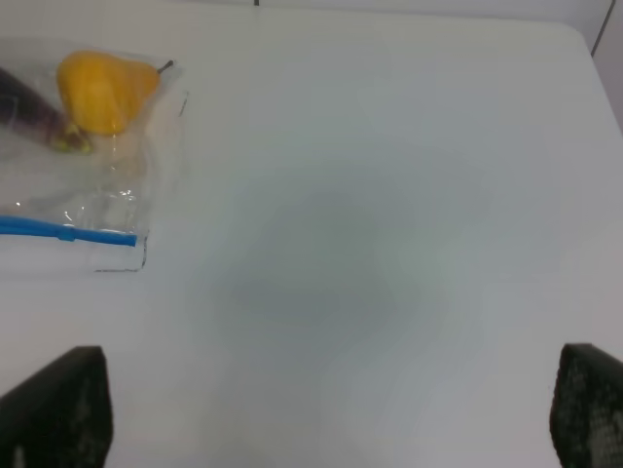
To grasp the blue strip, the jaws have to slide left.
The remaining forward travel before the fingers are even with the blue strip is 12.3 inches.
